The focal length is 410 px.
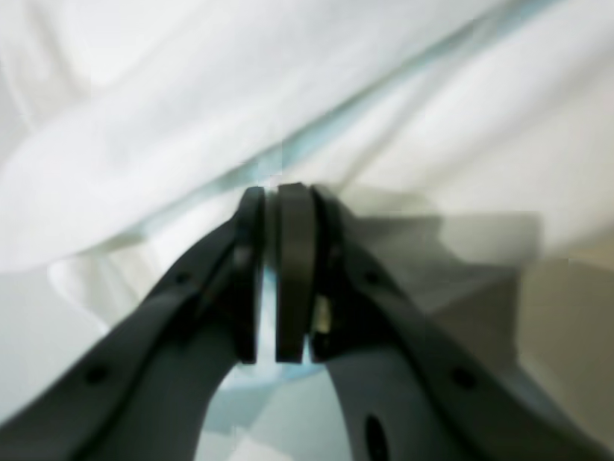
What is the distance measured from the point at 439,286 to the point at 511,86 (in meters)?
0.06

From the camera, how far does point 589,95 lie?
0.10m

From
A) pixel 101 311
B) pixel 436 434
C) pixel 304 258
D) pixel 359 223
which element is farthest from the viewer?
pixel 101 311

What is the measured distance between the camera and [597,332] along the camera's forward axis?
0.11m

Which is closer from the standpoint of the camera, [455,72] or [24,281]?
[455,72]

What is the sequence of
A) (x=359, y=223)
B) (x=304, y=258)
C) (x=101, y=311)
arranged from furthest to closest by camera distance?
(x=101, y=311) → (x=359, y=223) → (x=304, y=258)

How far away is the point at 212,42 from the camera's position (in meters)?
0.12

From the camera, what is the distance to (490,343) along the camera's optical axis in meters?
0.12

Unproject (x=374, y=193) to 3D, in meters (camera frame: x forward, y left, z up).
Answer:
(0.121, -0.020, 0.011)

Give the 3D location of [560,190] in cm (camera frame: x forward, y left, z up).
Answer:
(10.2, -6.2, 1.0)

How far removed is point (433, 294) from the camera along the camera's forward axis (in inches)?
4.74

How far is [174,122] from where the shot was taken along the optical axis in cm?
13.3

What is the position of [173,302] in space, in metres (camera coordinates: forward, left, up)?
(0.077, 0.026, -0.014)

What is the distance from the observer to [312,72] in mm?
114

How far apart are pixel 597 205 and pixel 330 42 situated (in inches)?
3.07

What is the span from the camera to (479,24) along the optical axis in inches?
3.88

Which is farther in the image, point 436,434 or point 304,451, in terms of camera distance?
point 304,451

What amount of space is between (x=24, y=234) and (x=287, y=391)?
13.9 centimetres

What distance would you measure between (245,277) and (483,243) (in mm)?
66

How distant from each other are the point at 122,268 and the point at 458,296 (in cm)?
12.8

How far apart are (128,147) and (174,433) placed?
0.10 metres

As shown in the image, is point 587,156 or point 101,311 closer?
point 587,156

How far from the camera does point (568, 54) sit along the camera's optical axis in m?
0.09
